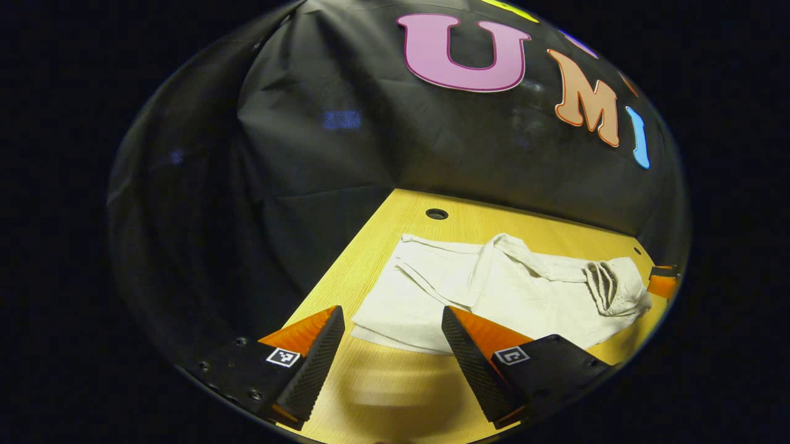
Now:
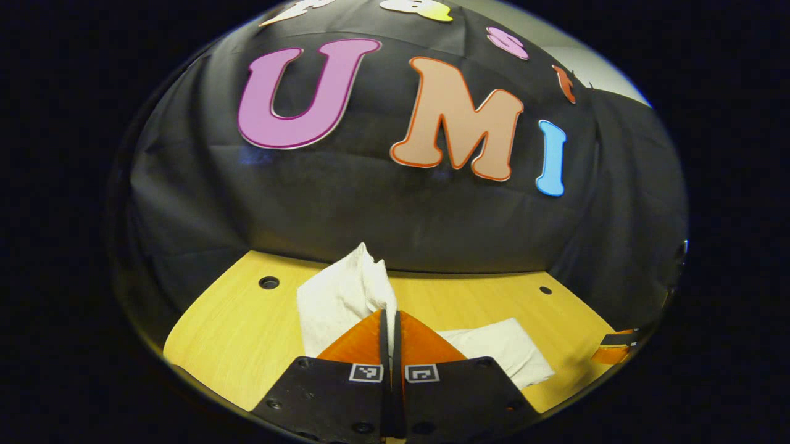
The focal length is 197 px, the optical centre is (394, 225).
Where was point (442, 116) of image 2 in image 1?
[578, 92]
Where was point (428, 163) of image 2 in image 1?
[576, 122]
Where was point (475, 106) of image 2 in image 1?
[593, 89]
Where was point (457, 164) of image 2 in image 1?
[590, 127]
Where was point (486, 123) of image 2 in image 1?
[601, 102]
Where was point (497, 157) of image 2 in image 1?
[611, 128]
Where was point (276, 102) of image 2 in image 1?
[452, 54]
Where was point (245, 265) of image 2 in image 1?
[399, 200]
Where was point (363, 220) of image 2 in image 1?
[532, 158]
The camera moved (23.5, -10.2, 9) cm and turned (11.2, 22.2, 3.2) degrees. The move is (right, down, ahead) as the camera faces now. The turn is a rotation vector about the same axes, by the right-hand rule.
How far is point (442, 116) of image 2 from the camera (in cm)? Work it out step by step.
In image 1: (578, 92)
Lens distortion: too large to triangulate
Depth ≈ 34.5 cm
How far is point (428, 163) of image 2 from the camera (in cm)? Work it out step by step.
In image 1: (576, 122)
Lens distortion: too large to triangulate
Depth ≈ 39.3 cm
